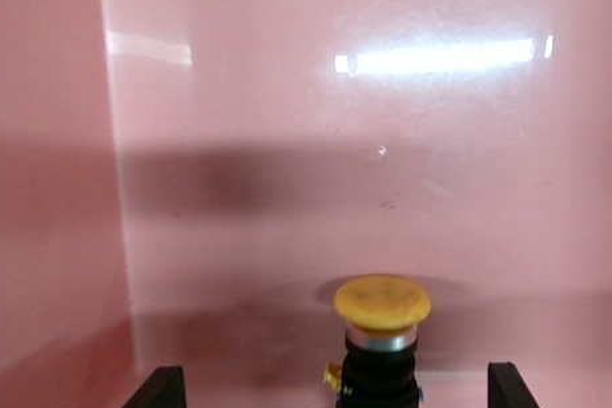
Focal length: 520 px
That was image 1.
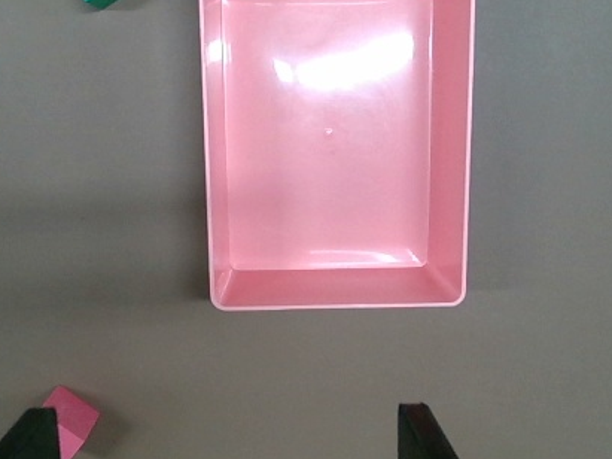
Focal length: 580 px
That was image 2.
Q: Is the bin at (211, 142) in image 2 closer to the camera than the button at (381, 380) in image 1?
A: no
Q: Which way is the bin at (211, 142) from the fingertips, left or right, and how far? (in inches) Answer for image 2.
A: left by 1.5
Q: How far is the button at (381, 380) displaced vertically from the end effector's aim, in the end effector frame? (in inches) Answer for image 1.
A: down by 0.8
